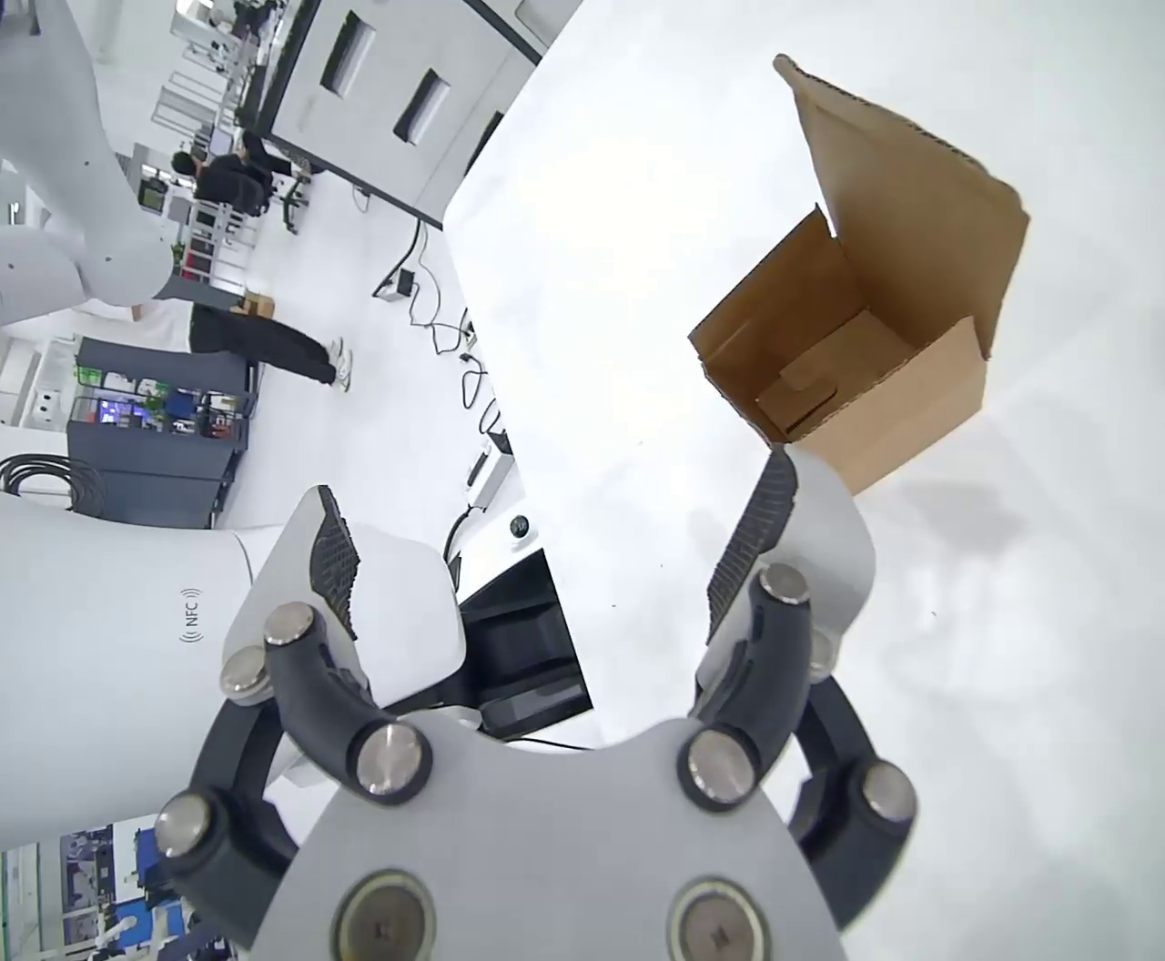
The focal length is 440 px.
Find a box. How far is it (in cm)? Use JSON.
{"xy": [851, 345], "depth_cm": 23.3}
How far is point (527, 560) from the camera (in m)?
0.940
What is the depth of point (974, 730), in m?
0.180
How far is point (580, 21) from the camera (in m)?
0.436
